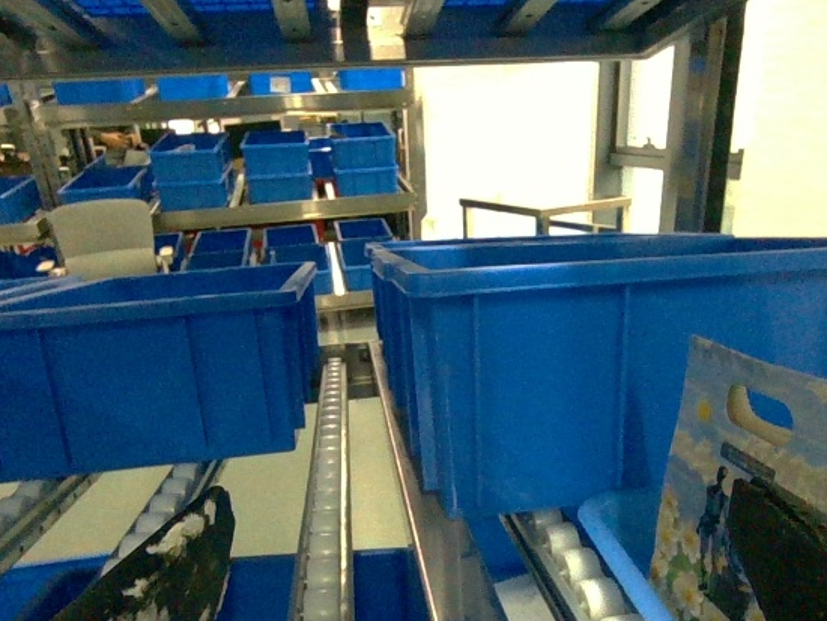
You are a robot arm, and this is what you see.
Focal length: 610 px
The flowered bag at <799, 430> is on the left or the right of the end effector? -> Right, as far as I can tell.
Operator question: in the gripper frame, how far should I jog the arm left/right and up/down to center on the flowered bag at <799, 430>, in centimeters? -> Move 13.7 cm to the right and 7.4 cm down.
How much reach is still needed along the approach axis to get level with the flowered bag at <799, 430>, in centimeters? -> Close to 11.8 cm.
